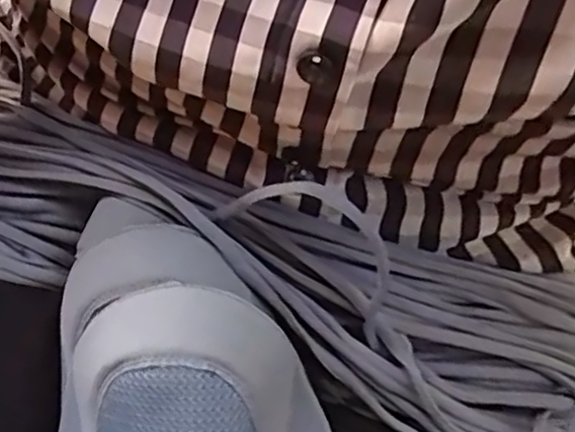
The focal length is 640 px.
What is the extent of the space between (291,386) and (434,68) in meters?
0.124

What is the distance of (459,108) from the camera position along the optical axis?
213 mm

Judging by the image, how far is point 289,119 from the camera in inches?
8.71

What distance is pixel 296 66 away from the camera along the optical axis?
20.3 cm

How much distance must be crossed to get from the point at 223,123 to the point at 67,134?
0.077 meters

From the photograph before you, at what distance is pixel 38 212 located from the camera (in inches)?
11.26

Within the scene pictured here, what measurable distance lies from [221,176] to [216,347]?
0.084 meters

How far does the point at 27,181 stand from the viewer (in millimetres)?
282

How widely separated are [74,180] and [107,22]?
9.1cm

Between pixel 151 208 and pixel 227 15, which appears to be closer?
pixel 227 15

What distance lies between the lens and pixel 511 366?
31.5 centimetres

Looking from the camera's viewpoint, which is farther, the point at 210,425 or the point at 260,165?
the point at 260,165

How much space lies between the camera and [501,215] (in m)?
0.312

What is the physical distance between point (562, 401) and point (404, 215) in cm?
11.1

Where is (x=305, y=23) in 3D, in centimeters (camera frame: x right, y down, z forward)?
(0.4, -5.8, 20.0)

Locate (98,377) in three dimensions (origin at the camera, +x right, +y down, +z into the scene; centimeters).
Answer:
(-7.0, 6.0, 22.6)

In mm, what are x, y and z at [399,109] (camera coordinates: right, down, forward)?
(34, -34, 218)

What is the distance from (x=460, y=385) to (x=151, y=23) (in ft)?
0.691

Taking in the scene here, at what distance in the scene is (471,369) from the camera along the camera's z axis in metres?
0.312

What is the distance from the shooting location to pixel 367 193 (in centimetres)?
29.0
